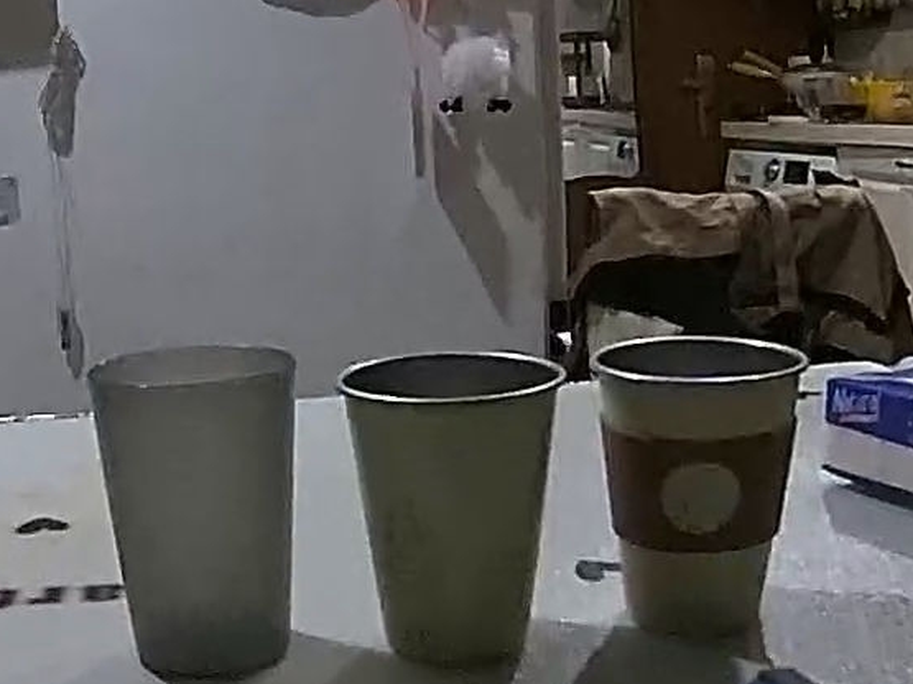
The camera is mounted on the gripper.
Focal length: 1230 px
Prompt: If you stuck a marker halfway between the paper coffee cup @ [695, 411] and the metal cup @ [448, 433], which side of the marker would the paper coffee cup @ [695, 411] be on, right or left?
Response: right

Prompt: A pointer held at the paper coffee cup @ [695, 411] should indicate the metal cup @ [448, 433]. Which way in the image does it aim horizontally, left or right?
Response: left

